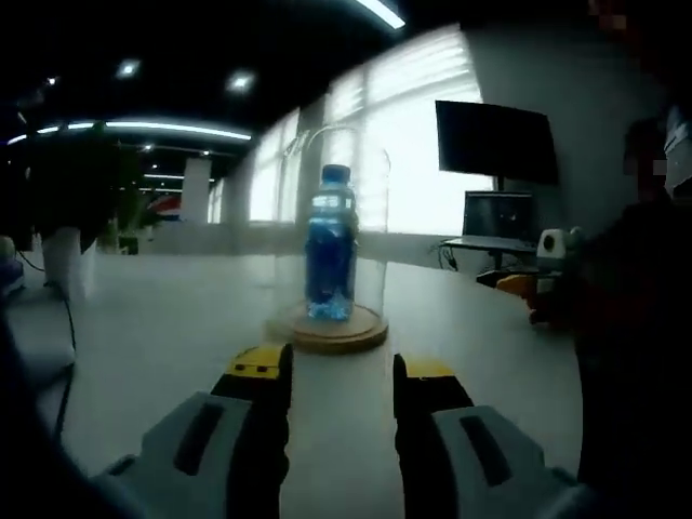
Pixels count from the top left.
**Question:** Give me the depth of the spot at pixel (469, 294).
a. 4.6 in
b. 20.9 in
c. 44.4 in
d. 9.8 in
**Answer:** b

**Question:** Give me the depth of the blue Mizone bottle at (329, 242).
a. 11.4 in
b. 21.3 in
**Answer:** a

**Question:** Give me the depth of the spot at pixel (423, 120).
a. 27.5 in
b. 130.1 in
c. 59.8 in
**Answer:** c

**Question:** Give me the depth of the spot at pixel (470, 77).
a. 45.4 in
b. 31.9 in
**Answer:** a

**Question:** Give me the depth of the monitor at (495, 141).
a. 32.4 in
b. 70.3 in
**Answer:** a

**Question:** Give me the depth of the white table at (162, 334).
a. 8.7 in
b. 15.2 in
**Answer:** a

